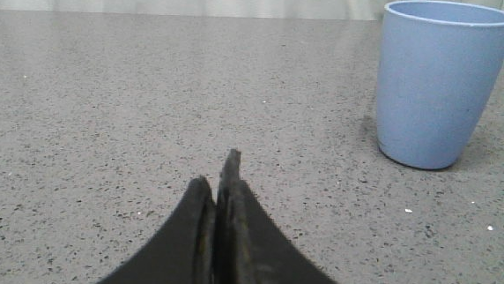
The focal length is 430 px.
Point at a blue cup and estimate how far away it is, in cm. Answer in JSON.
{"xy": [438, 82], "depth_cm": 27.2}
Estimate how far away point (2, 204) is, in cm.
25.8
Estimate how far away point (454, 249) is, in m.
0.232
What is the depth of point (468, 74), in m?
0.266
